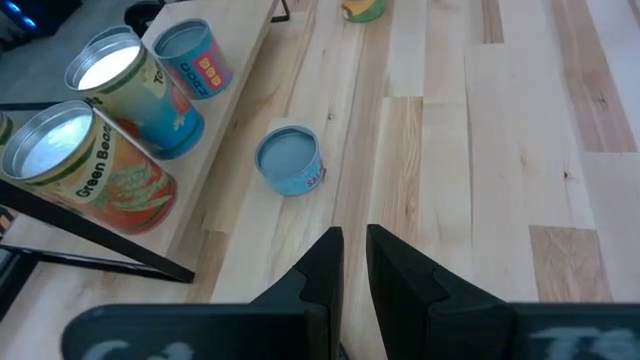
the tall can near (116, 75) forward distance from tips along the tool axis (cm): 16.8
end-effector offset to the small salmon can near (187, 51) (cm; use signs: + is right and down and forward): -14.8, -7.0, 25.3
the tall can near (116, 75) horizontal side vs hand: left
gripper-frame up/down to the tall can near (116, 75) (cm; count down as positive): -4.9
